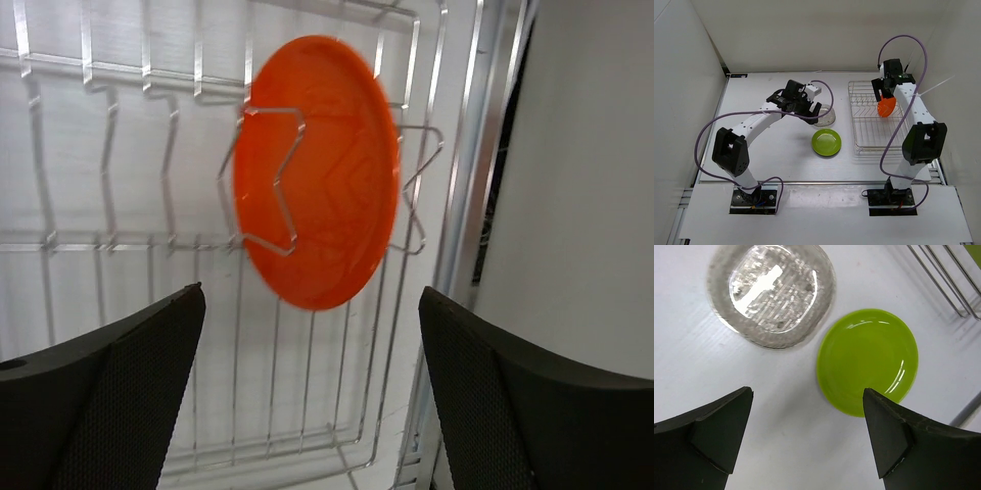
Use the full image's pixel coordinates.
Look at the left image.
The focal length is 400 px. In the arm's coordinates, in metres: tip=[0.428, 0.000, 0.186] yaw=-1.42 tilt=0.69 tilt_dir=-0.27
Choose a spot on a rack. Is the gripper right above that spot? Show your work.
Rack: pixel (101, 245)
Where the gripper would land: (257, 227)
Error right in the picture ~ -0.101 m
Error up in the picture ~ -0.015 m
Picture right, in the arm's axes = (cos(yaw), sin(yaw)) = (cos(-1.42), sin(-1.42)) = (0.150, -0.989)
Picture up, in the arm's axes = (-sin(yaw), cos(yaw)) = (0.989, 0.150)
Move = error right * picture right + error up * picture up = -0.101 * (0.150, -0.989) + (-0.015) * (0.989, 0.150) = (-0.030, 0.098) m
Goal = tip + move = (0.428, 0.000) + (-0.030, 0.098) = (0.398, 0.098) m
Length of the move = sqrt((-0.030)**2 + 0.098**2) = 0.102 m
Lined up (within 0.02 m)? 0.102 >= 0.02, so no
